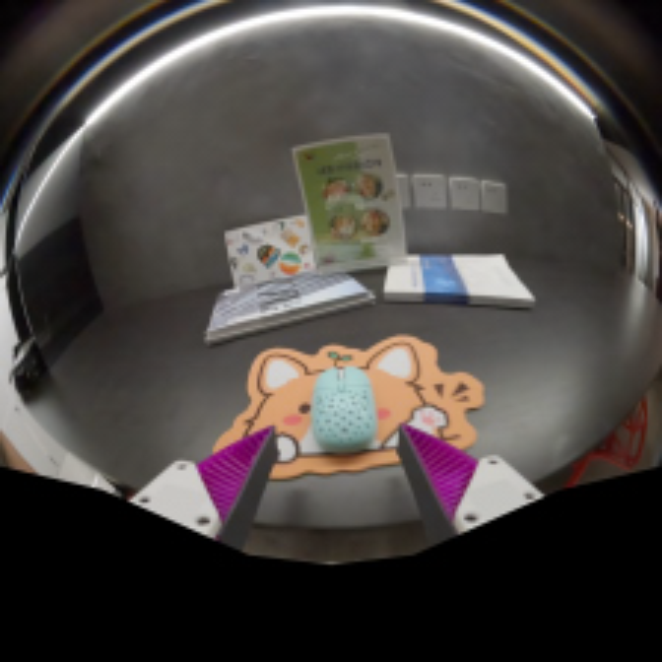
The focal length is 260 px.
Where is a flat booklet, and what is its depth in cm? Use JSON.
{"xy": [288, 305], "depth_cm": 46.4}
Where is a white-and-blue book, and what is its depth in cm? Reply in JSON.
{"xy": [459, 282], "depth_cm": 44.8}
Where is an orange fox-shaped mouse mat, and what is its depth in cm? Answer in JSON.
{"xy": [285, 406], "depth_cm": 26.4}
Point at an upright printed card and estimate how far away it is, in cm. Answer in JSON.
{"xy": [353, 205], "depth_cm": 51.9}
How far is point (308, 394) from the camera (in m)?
0.276
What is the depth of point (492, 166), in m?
0.492
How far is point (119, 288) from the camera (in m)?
0.701
